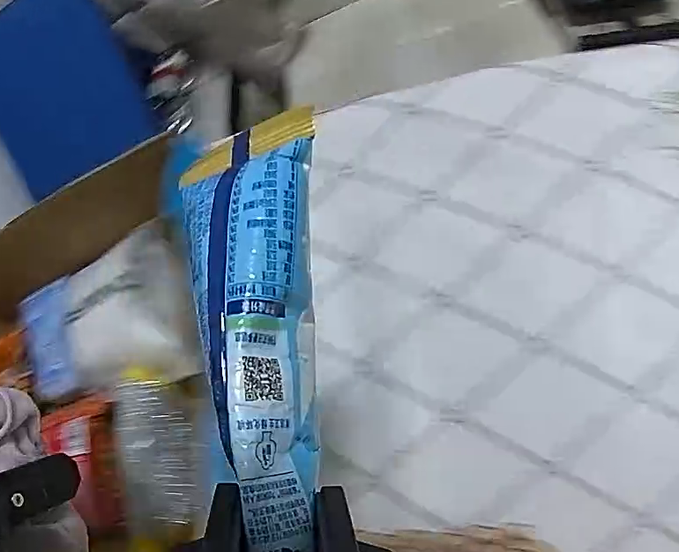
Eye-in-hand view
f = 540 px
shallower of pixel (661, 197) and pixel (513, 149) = pixel (661, 197)
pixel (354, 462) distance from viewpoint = 30.9 centimetres
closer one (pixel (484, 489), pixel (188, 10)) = pixel (484, 489)
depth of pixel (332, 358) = 33.4 centimetres
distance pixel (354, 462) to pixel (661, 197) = 24.4 centimetres
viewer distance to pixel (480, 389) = 29.2 centimetres
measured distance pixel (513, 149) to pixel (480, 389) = 14.8 centimetres
